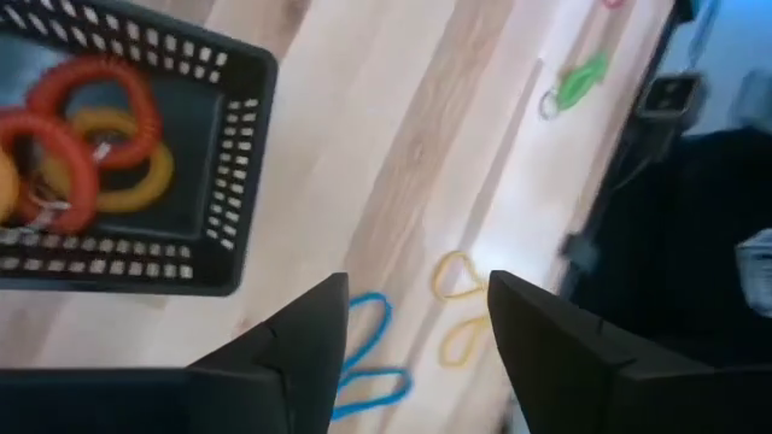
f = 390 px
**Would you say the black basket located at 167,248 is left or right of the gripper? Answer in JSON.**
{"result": "left"}

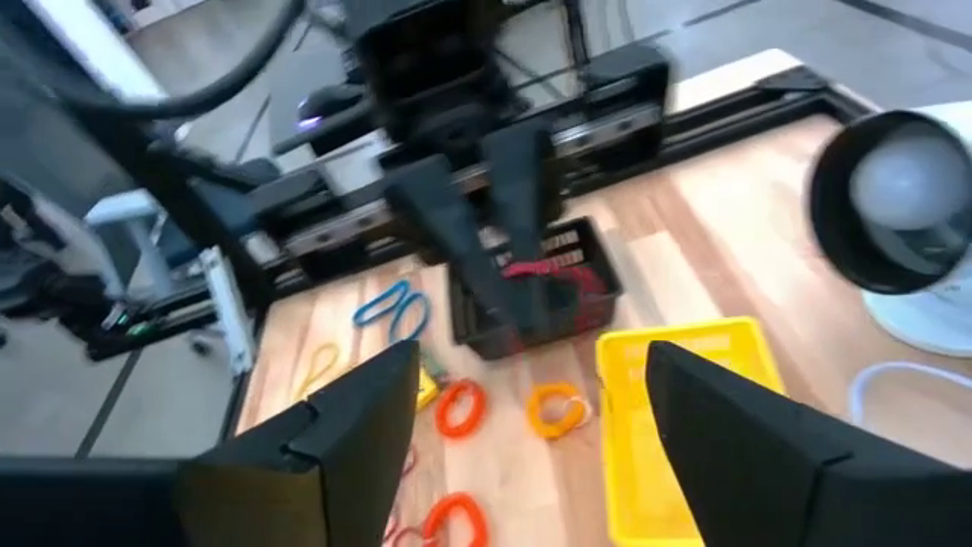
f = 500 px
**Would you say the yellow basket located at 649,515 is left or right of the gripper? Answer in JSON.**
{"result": "right"}

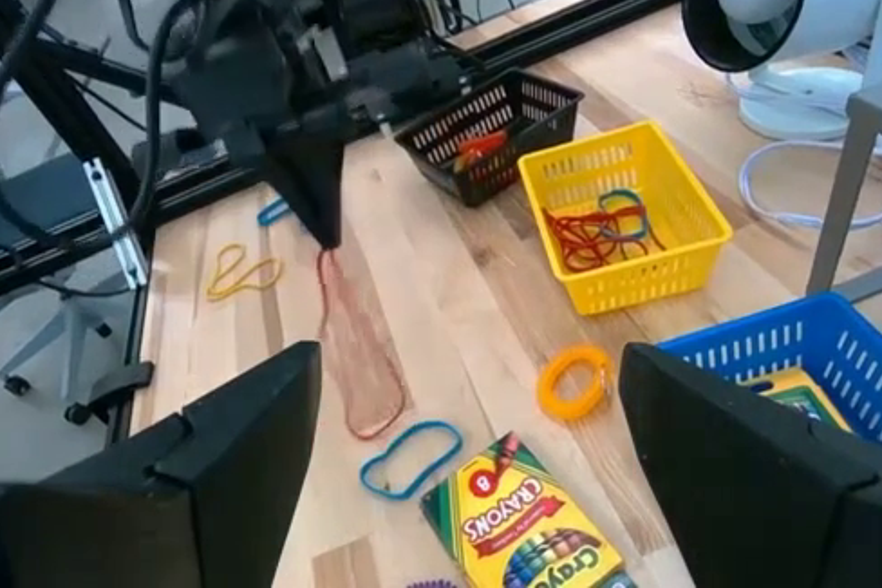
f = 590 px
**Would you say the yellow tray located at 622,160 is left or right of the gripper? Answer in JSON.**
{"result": "right"}

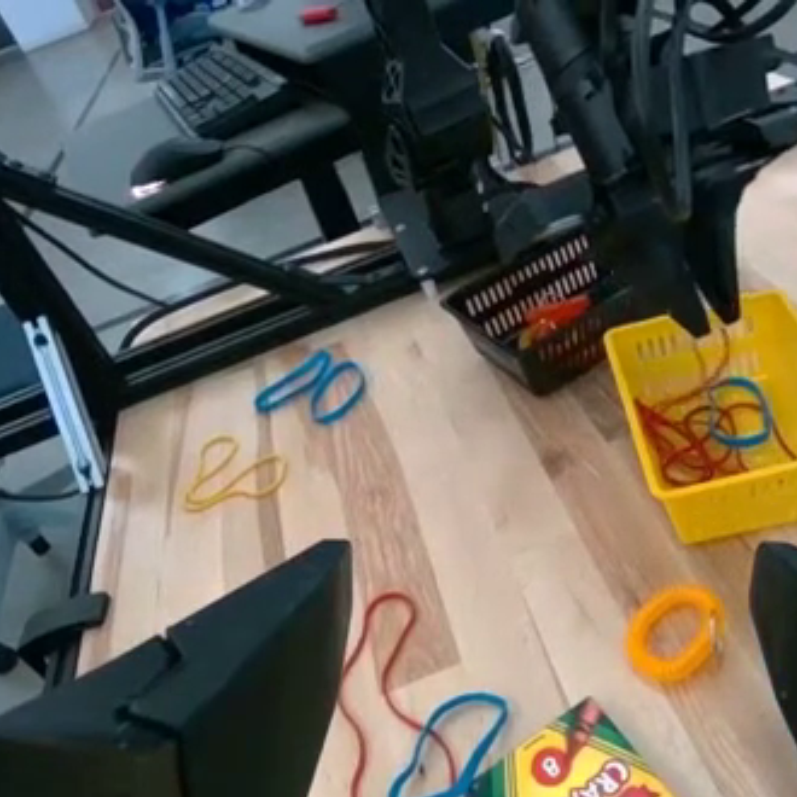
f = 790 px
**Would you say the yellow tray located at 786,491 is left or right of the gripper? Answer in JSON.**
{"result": "right"}

